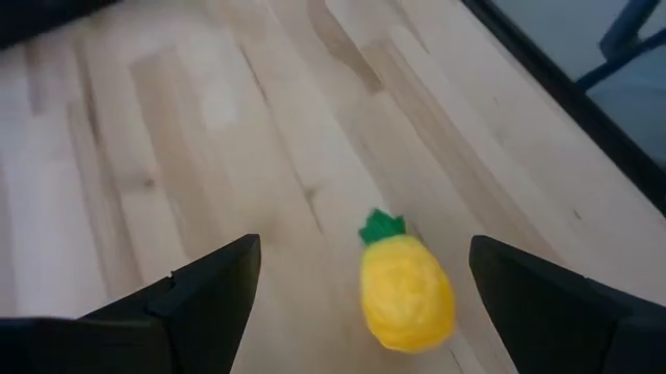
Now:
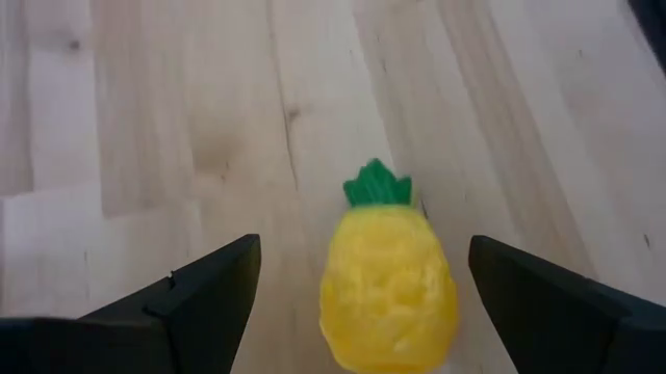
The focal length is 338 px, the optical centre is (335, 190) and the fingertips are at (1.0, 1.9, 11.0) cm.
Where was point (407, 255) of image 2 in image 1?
[410, 264]
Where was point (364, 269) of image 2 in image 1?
[385, 281]
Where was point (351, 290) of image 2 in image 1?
[380, 296]
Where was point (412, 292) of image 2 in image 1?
[417, 286]
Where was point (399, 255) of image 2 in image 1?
[405, 266]
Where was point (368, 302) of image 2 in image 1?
[392, 299]
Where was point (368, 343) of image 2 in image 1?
[397, 325]
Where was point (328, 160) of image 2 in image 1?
[343, 218]
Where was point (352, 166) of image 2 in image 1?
[360, 218]
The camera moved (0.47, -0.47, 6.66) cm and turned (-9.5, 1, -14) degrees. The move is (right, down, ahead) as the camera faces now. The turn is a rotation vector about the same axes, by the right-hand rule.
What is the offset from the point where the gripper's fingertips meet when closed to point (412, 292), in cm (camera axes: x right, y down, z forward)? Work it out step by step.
Match in image 1: (417, 286)
Lens distortion: small
With the camera's turn undone = (417, 286) rotated by (9.5, -1, 14) degrees = (390, 243)
Shift in y = 243 - 292 = -49 px
Pixels from centre = 243 - 190 = 53 px
Depth = (focal length · move down - pixels from centre · move ahead) / shift = (338 · (-0.47) - 53 · 6.66) / (-49) = (-158.86 - 352.98) / (-49) = -511.84 / (-49) = 10.4 cm
Right of the camera = (x - centre x) · depth / focal length = (412 - 335) · 10.4 / 338 = 2.4 cm
Down from the camera = (y - centre y) · depth / focal length = (292 - 190) · 10.4 / 338 = 3.1 cm
From the fingertips = (right, down, depth) - fingertips = (2.4, 3.1, 10.4) - (1.0, 1.9, 11.0) = (1.4, 1.2, -0.6) cm
Between the fingers? maybe
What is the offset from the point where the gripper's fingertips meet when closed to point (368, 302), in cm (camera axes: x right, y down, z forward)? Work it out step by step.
Match in image 1: (392, 299)
Lens distortion: small
With the camera's turn undone = (392, 299) rotated by (9.5, -1, 14) degrees = (364, 249)
Shift in y = 249 - 302 = -53 px
Pixels from centre = 249 - 190 = 59 px
Depth = (focal length · move down - pixels from centre · move ahead) / shift = (338 · (-0.47) - 59 · 6.66) / (-53) = (-158.86 - 392.94) / (-53) = -551.8 / (-53) = 10.4 cm
Right of the camera = (x - centre x) · depth / focal length = (368 - 335) · 10.4 / 338 = 1.0 cm
Down from the camera = (y - centre y) · depth / focal length = (302 - 190) · 10.4 / 338 = 3.4 cm
From the fingertips = (right, down, depth) - fingertips = (1.0, 3.4, 10.4) - (1.0, 1.9, 11.0) = (0.0, 1.5, -0.6) cm
Between the fingers? maybe
